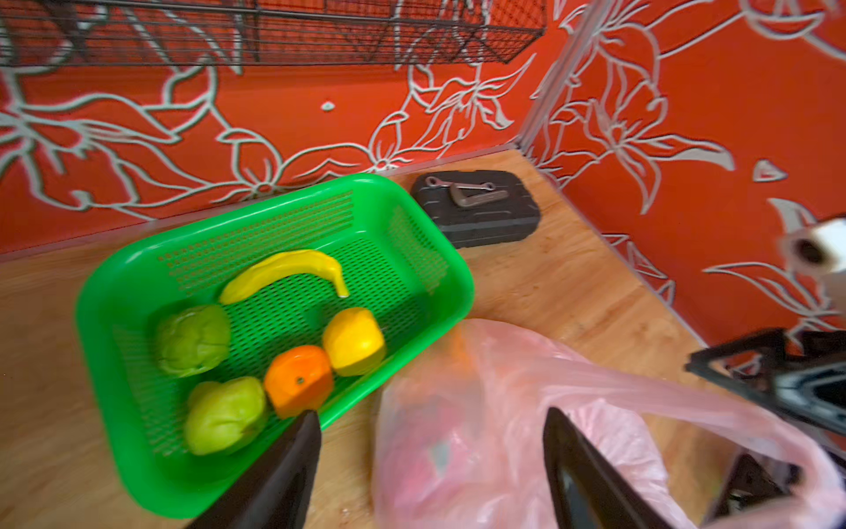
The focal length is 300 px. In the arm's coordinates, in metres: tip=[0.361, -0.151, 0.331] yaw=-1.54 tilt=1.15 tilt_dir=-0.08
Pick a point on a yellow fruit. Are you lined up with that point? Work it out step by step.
Yellow fruit: at (355, 340)
Spot straight below the gripper: (359, 485)
Gap right in the image ≈ -0.026 m
Gap up in the image ≈ 0.122 m
Image right, in the arm's axes = (cos(yaw), sin(yaw)) = (cos(-1.54), sin(-1.54)) = (0.031, -1.000)
Image up, in the arm's axes = (-sin(yaw), cos(yaw)) = (1.000, 0.031)
Move = gap right * image right + gap up * image up = -0.026 * (0.031, -1.000) + 0.122 * (1.000, 0.031) = (0.121, 0.030) m
Goal = tip + move = (0.361, -0.151) + (0.121, 0.030) = (0.482, -0.121) m
Length of the move = sqrt(0.121^2 + 0.030^2) = 0.125 m
Lined up (within 0.02 m)? 0.125 >= 0.02, so no
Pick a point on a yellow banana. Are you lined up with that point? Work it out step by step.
Yellow banana: at (283, 270)
Spot straight below the gripper: (359, 485)
Gap right in the image ≈ -0.137 m
Gap up in the image ≈ 0.226 m
Image right, in the arm's axes = (cos(yaw), sin(yaw)) = (cos(-1.54), sin(-1.54)) = (0.031, -1.000)
Image up, in the arm's axes = (-sin(yaw), cos(yaw)) = (1.000, 0.031)
Move = gap right * image right + gap up * image up = -0.137 * (0.031, -1.000) + 0.226 * (1.000, 0.031) = (0.222, 0.144) m
Goal = tip + move = (0.361, -0.151) + (0.222, 0.144) = (0.583, -0.007) m
Length of the move = sqrt(0.222^2 + 0.144^2) = 0.265 m
Lined up (within 0.02 m)? 0.265 >= 0.02, so no
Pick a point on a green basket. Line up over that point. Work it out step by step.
Green basket: at (461, 283)
Spot straight below the gripper: (359, 485)
Gap right in the image ≈ 0.106 m
Gap up in the image ≈ 0.206 m
Image right, in the arm's axes = (cos(yaw), sin(yaw)) = (cos(-1.54), sin(-1.54)) = (0.031, -1.000)
Image up, in the arm's axes = (-sin(yaw), cos(yaw)) = (1.000, 0.031)
Move = gap right * image right + gap up * image up = 0.106 * (0.031, -1.000) + 0.206 * (1.000, 0.031) = (0.209, -0.100) m
Goal = tip + move = (0.361, -0.151) + (0.209, -0.100) = (0.570, -0.251) m
Length of the move = sqrt(0.209^2 + (-0.100)^2) = 0.232 m
Already lined up (within 0.02 m)? 0.232 >= 0.02, so no
